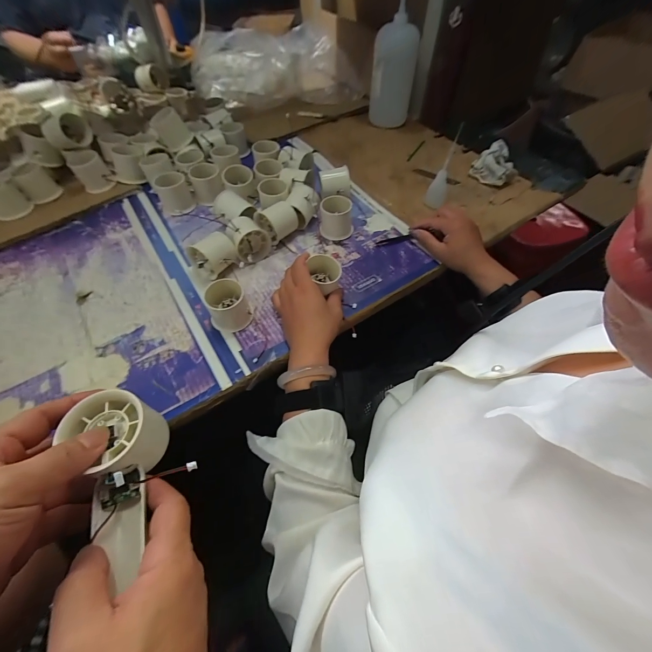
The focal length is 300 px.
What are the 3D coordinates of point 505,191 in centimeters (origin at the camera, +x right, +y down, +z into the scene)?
(35.0, -26.4, 58.9)

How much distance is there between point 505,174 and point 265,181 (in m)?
0.45

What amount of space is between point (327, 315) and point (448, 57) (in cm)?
75.0

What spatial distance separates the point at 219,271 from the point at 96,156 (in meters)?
0.34

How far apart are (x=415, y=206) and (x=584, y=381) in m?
0.50

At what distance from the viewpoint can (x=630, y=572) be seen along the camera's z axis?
0.10m

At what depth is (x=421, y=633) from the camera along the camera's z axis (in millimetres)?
105

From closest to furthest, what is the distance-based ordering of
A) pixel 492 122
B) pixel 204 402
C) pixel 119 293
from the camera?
pixel 204 402
pixel 119 293
pixel 492 122

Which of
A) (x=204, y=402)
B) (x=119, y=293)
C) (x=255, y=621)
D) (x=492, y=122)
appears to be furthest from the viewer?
(x=492, y=122)

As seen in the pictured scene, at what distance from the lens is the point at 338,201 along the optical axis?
49.4 centimetres

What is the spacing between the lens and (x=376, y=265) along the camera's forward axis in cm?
48.3

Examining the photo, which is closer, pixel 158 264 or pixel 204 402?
pixel 204 402

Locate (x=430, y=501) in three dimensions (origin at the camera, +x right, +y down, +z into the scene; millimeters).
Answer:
(58, 97, 167)

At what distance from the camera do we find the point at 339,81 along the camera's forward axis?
85.2cm

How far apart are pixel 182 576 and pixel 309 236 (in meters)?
0.46

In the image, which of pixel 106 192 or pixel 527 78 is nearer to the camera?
pixel 106 192

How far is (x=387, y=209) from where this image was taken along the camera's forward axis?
561 mm

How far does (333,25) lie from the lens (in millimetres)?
859

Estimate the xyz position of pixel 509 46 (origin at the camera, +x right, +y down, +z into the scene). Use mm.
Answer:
(465, -709, 762)

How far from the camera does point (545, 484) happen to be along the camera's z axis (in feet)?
0.45

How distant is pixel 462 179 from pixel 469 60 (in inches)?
14.15

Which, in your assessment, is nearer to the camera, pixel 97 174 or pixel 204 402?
pixel 204 402

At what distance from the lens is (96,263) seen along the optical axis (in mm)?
475
